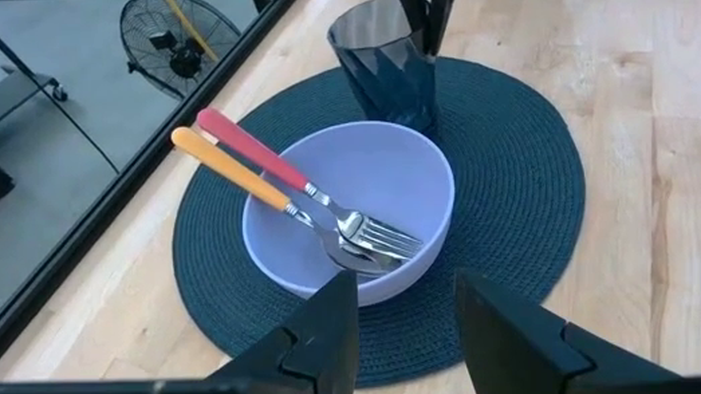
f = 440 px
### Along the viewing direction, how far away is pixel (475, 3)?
21.5 inches

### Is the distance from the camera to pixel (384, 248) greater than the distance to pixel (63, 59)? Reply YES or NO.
NO

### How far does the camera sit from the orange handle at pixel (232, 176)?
12.1 inches

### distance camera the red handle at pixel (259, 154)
12.6 inches

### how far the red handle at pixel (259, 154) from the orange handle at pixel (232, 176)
1.1 inches

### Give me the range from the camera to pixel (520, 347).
2.7 inches

